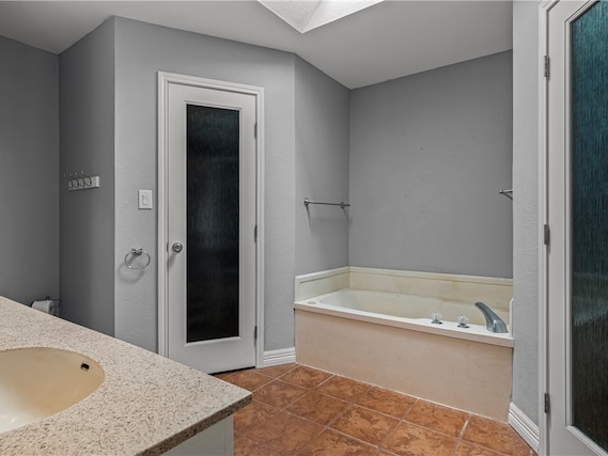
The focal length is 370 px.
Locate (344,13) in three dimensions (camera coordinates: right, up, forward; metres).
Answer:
(0.25, 1.34, 2.33)

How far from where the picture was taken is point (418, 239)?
3.28 metres

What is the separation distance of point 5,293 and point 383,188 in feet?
10.2

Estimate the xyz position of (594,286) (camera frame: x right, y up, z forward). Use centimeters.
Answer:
(109, -22, 139)

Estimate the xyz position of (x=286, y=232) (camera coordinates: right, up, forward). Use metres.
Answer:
(-0.13, -0.03, 2.89)

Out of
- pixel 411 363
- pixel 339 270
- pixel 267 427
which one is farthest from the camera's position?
pixel 339 270

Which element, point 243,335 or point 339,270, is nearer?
point 243,335

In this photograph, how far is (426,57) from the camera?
2.95 metres

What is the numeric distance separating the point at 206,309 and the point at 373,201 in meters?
1.80

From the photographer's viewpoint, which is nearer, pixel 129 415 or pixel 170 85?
pixel 129 415

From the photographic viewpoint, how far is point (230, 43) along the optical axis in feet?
8.83

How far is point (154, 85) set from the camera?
8.16ft

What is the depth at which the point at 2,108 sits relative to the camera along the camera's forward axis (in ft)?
8.86

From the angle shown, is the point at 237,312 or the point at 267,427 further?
the point at 237,312

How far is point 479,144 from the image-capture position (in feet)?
9.73

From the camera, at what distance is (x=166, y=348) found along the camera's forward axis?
2523mm

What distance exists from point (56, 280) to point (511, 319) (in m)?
3.21

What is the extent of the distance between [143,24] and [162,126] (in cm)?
67

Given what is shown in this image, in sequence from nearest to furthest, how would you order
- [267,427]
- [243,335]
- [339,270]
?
[267,427]
[243,335]
[339,270]

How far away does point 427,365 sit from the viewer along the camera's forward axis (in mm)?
2276

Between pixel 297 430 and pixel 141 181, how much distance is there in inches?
70.4

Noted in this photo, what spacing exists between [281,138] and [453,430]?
86.2 inches

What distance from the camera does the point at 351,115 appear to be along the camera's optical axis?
3.68 m
